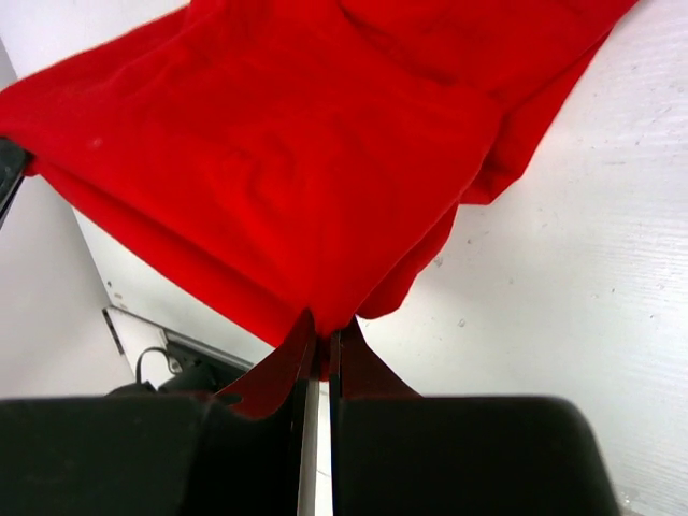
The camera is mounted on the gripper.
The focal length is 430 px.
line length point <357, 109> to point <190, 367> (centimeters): 45.4
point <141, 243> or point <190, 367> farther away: point <190, 367>
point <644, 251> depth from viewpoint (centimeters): 20.0
